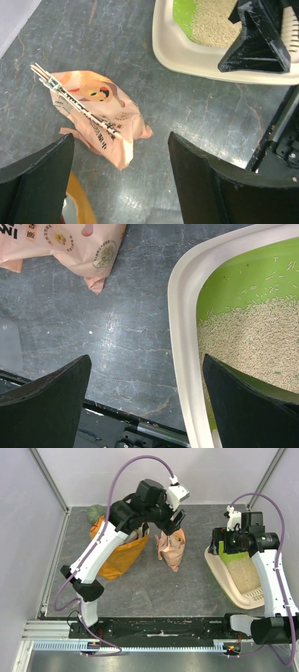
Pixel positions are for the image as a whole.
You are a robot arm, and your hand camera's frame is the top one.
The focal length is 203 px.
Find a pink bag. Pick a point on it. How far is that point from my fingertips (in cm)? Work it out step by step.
Where the fingertips would meet: at (121, 137), depth ≈ 14.9 cm
Pink bag: at (97, 112), depth ≈ 39.2 cm
Forward = object depth − fingertip depth = 39.2 − 14.9 = 24.3 cm
Right of the fingertips ≈ -4.8 cm
Down from the fingertips ≈ -1.9 cm
Distance = √(forward² + right² + down²) = √(24.3² + (-4.8)² + (-1.9)²) = 24.8 cm
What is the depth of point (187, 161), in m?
0.105
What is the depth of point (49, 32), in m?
0.569
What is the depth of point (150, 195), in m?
0.486
